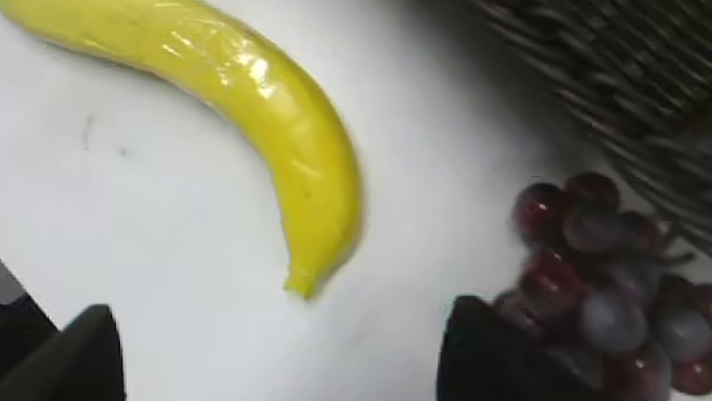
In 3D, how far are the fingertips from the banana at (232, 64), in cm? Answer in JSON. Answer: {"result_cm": 14}
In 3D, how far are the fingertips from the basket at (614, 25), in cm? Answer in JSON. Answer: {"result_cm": 19}
